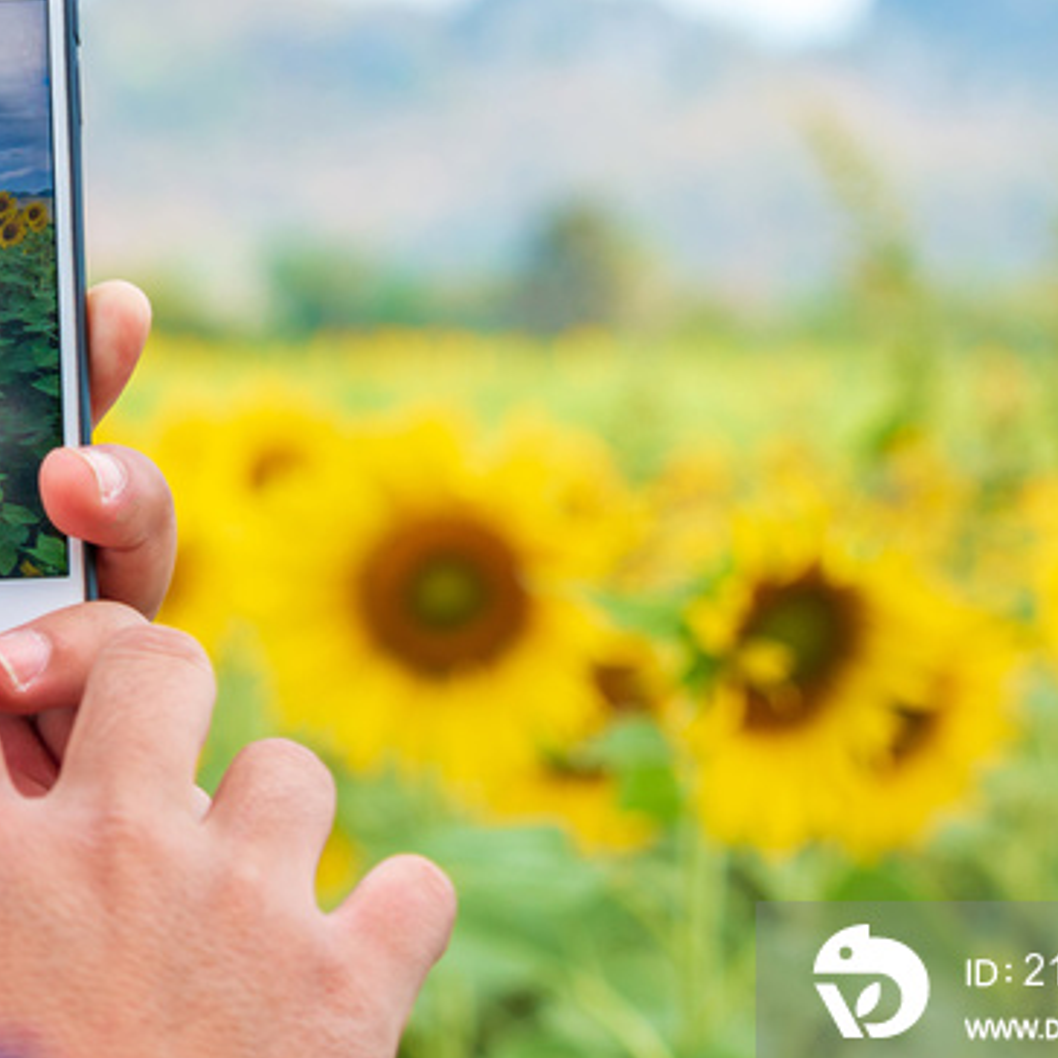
Q1. Give me the depth of the sunflower near (x=428, y=606). Answer in cm. Answer in JSON.
A1. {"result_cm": 127}

Q2. Give your best guess for how wide the sunflower near (x=428, y=606) is. Answer in cm. Answer in JSON.
A2. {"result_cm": 18}

